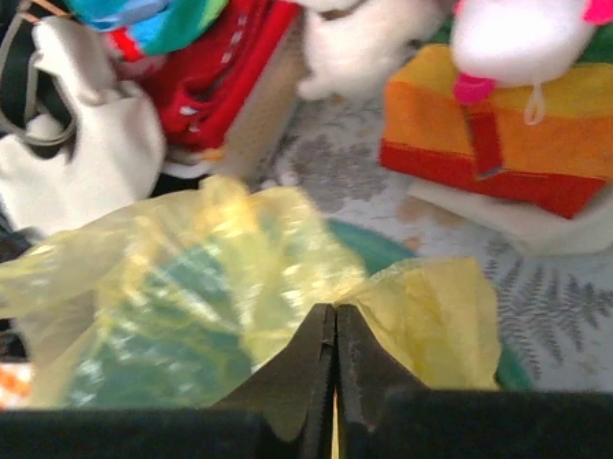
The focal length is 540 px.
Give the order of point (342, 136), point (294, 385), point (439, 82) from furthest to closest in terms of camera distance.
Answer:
point (342, 136)
point (439, 82)
point (294, 385)

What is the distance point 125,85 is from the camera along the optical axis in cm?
57.9

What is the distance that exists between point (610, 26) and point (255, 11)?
33.5 centimetres

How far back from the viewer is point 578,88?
0.413 metres

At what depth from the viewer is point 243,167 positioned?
59.8cm

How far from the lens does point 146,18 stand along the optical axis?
1.834 ft

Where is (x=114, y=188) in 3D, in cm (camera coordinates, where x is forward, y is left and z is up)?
(59.8, 21.1, 4.5)

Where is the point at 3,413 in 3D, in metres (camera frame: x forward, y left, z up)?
(0.035, 0.020, -0.012)

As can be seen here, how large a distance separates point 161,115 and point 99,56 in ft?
0.307

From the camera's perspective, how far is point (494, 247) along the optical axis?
1.481 ft

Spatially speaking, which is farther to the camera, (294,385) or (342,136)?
(342,136)

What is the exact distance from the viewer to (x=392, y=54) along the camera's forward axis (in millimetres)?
542

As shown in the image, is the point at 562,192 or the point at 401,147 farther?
the point at 401,147

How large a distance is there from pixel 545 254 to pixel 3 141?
2.115 ft

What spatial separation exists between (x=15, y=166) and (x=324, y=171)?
39.1cm

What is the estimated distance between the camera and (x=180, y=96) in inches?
20.65

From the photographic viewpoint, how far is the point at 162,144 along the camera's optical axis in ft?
1.869

